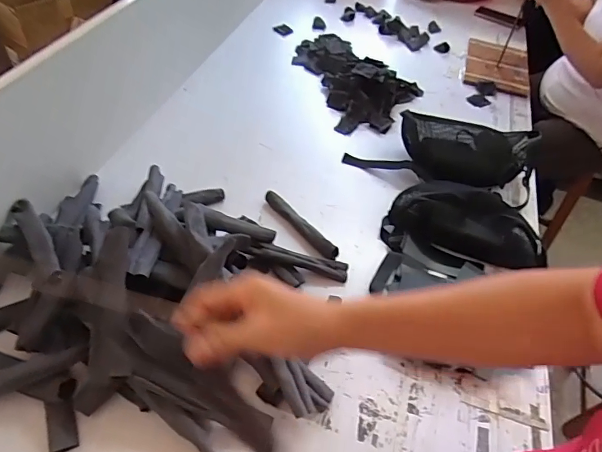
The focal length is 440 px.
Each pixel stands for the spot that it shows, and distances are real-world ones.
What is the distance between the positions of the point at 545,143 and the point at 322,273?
716 mm

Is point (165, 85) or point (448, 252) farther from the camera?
point (165, 85)

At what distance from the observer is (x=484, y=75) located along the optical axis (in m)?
1.28

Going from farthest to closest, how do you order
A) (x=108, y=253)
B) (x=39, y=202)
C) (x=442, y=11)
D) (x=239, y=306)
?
(x=442, y=11), (x=39, y=202), (x=108, y=253), (x=239, y=306)

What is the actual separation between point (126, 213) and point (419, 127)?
2.085 ft

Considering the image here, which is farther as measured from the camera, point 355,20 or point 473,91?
point 355,20

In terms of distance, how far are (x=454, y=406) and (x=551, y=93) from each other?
100.7cm

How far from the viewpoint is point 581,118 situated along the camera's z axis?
1.15 m

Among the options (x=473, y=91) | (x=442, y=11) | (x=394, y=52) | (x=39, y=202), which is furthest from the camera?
(x=442, y=11)

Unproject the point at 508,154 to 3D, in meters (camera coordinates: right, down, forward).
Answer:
(0.475, -0.164, 1.007)

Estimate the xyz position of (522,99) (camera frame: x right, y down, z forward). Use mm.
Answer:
(610, -347, 1210)

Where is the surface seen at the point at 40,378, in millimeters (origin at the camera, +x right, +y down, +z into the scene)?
(-340, 199, 576)

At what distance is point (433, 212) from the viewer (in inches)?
32.20

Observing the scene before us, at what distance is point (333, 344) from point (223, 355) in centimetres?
9.2

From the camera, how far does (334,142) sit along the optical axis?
1051mm

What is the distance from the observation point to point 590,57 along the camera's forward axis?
1097 millimetres

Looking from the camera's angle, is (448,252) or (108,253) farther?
(448,252)

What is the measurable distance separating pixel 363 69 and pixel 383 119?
0.15 metres

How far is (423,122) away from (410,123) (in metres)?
0.03

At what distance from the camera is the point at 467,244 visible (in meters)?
0.82

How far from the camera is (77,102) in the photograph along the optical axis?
43.84 inches

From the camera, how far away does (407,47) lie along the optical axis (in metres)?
1.34

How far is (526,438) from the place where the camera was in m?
0.61
